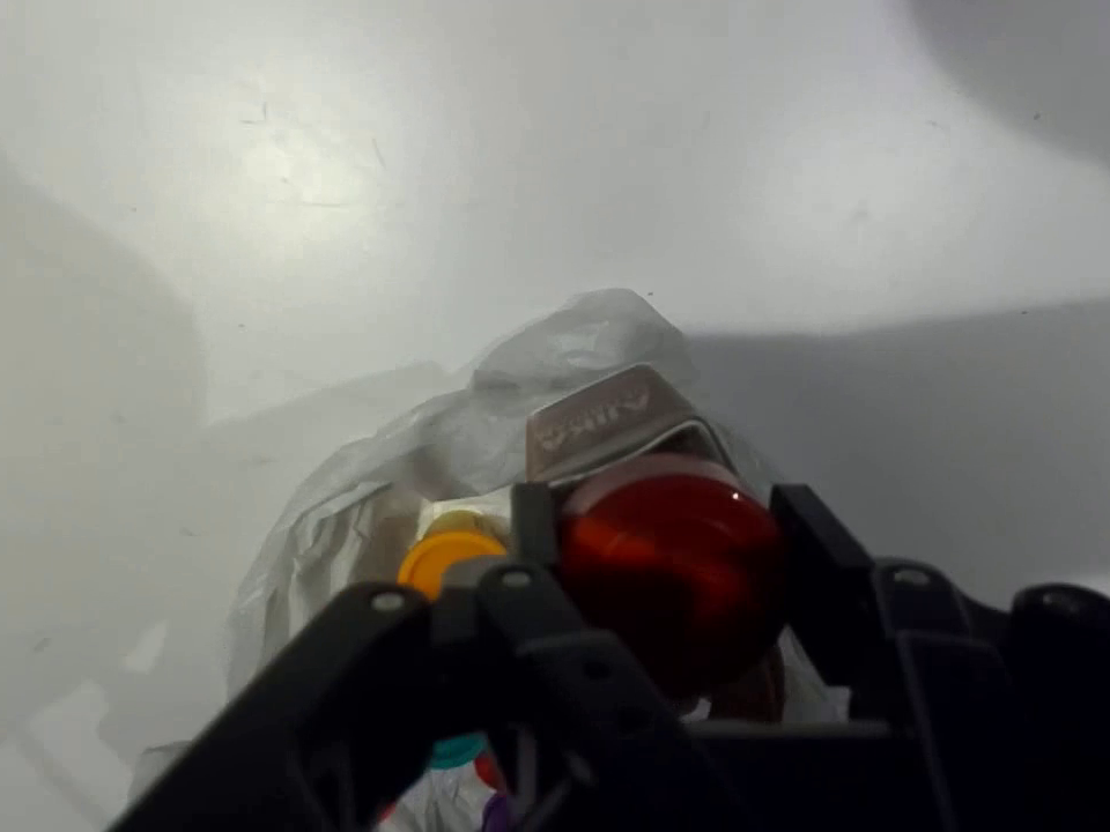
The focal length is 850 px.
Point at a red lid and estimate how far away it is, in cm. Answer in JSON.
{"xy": [673, 564], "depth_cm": 15.2}
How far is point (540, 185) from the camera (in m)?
0.373
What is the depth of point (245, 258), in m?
0.377
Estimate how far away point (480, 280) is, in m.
0.380
